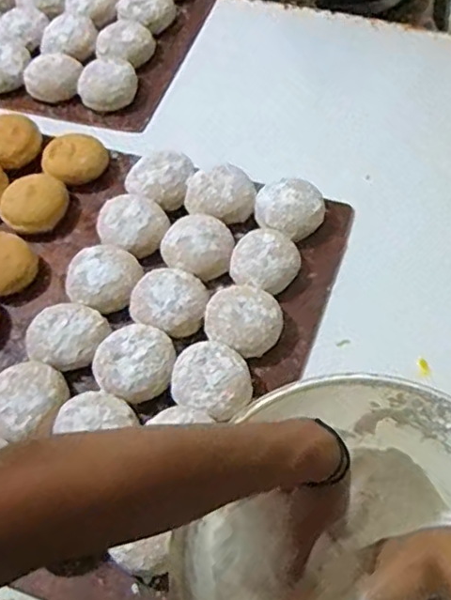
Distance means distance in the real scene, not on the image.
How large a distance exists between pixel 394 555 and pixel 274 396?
0.14 meters

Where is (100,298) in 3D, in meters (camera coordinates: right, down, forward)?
(-0.149, -0.001, 0.734)

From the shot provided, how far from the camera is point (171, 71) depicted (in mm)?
999

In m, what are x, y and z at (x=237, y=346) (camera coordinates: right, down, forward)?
(0.014, 0.054, 0.689)

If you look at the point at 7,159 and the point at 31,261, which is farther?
the point at 7,159

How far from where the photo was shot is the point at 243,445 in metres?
0.37

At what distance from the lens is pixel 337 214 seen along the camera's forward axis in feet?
2.71

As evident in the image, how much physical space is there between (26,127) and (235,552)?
680 mm

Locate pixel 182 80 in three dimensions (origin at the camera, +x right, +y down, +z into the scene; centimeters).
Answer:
(-6.6, -34.0, 98.9)

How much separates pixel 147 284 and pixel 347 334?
9.65 inches

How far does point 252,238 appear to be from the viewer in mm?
765

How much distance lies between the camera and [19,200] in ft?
2.72

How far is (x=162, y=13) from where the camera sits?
1.06 m

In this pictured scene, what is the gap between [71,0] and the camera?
3.491 feet

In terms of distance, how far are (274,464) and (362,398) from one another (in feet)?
0.37

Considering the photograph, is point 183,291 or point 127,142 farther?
point 127,142

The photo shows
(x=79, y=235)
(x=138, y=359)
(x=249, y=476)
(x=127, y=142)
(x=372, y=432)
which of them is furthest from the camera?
(x=127, y=142)

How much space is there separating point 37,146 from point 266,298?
0.42 m

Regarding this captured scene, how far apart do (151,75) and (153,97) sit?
0.04 meters

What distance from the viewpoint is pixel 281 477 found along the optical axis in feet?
1.27

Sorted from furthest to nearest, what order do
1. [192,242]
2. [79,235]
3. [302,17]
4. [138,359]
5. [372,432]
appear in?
[302,17]
[79,235]
[192,242]
[138,359]
[372,432]

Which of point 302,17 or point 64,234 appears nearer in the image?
point 64,234

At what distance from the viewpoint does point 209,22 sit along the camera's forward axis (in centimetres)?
105.6
